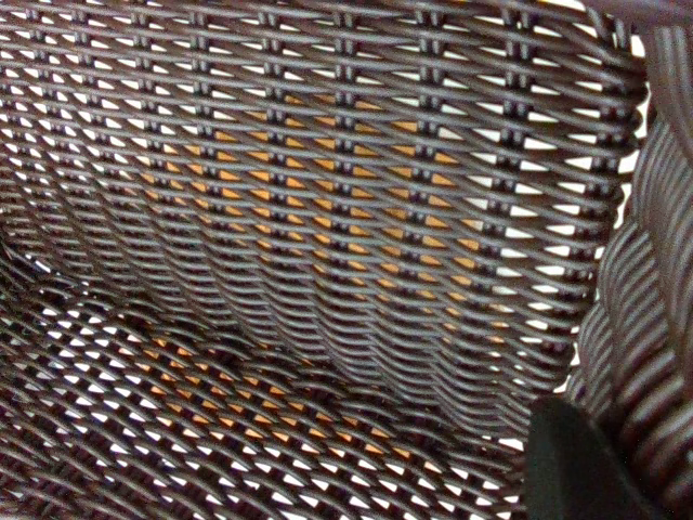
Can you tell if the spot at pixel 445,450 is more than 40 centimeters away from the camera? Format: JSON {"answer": false}
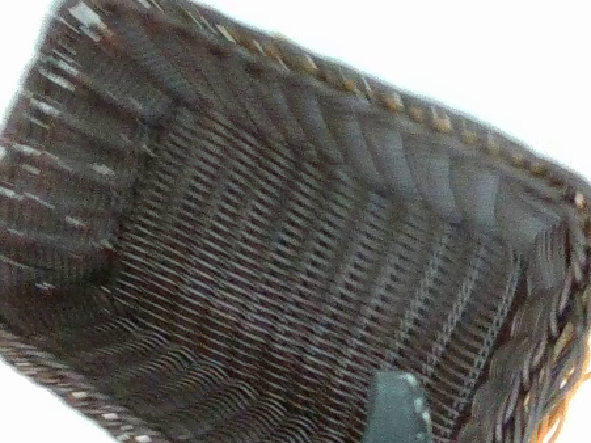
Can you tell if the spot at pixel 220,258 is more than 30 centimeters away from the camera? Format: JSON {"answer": true}
